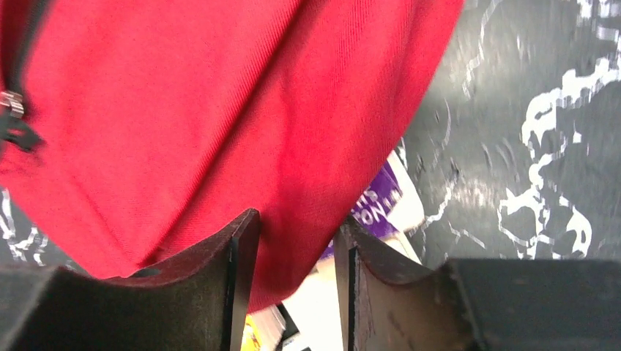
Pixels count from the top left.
The side of the gripper that the zipper is on is the left.
The zipper lies ahead of the gripper tips, along the gripper axis, by 8.9 cm.
